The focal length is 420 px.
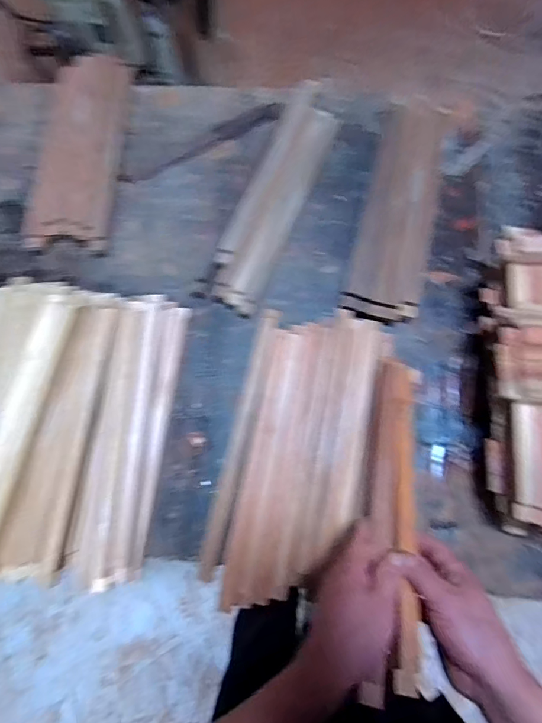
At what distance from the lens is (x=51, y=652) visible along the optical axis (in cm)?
117.1

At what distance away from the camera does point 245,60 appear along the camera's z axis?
158.3 cm

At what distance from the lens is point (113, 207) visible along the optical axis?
67.6cm

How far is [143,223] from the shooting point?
67.5 cm

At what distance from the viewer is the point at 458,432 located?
56.5 centimetres

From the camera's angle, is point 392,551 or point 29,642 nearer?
point 392,551

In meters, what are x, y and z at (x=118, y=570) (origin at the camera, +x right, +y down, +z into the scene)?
(-0.179, 0.245, 0.497)

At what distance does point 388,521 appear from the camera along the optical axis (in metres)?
0.439

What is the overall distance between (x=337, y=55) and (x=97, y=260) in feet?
5.373

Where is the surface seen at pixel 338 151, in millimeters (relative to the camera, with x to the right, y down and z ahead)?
(109, -341, 684)

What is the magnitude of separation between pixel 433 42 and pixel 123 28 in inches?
46.95

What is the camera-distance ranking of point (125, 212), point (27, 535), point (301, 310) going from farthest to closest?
point (125, 212) > point (301, 310) > point (27, 535)

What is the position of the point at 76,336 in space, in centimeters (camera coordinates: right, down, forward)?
(-25.8, -3.3, 56.0)

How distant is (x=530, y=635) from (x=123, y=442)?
1.252 m

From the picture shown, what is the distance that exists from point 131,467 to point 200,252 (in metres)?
0.334

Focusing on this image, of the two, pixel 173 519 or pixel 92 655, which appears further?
pixel 92 655

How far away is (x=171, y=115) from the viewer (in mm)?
729

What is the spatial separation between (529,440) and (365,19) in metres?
1.869

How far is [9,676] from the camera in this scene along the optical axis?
3.801ft

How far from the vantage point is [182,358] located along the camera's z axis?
1.988 ft

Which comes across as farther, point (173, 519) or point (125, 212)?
point (125, 212)

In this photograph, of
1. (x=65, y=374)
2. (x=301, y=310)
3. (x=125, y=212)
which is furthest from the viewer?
(x=125, y=212)

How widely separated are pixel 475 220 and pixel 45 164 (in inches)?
26.43
